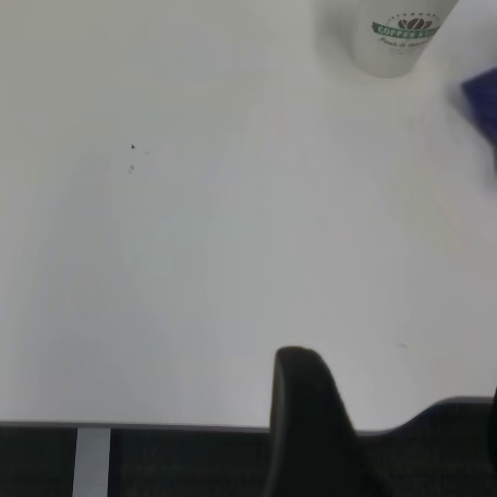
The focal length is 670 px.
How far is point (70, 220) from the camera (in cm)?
54.0
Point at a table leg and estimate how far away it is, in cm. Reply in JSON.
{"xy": [91, 472], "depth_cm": 117.2}
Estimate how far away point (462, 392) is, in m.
0.475
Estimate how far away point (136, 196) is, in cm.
54.9
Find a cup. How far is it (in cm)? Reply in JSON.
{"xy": [405, 7], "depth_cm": 52.0}
